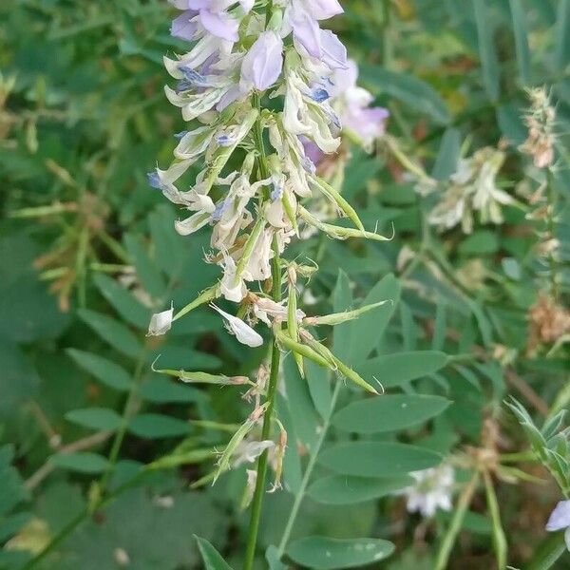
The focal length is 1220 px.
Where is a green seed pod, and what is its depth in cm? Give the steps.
Location: (342, 315)
Opposite edges: (303, 323), (390, 301)
Span in the image = √((390 - 303)² + (323 - 301)²) = 90 px
Actual span ≈ 1.9 cm
Depth = focal length · actual span / span in the image = 1220 · 1.9 / 90 = 25.8 cm
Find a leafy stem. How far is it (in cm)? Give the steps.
Location: (308, 474)
Opposite edges: (277, 556), (340, 383)
Span in the image = √((340 - 277)² + (556 - 383)²) = 184 px
Actual span ≈ 4.8 cm
Depth = focal length · actual span / span in the image = 1220 · 4.8 / 184 = 31.8 cm
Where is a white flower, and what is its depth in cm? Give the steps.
Location: (309, 114)
Opposite edges: (286, 71), (333, 151)
Span in the image = √((333 - 286)² + (151 - 71)²) = 93 px
Actual span ≈ 1.9 cm
Depth = focal length · actual span / span in the image = 1220 · 1.9 / 93 = 24.9 cm
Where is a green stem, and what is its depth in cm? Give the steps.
Location: (274, 356)
Opposite edges: (247, 569), (270, 3)
Span in the image = √((270 - 247)² + (569 - 3)²) = 566 px
Actual span ≈ 13.0 cm
Depth = focal length · actual span / span in the image = 1220 · 13.0 / 566 = 28.0 cm
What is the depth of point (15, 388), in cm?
43.6
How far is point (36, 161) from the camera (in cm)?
43.8
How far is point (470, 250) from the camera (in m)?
0.444
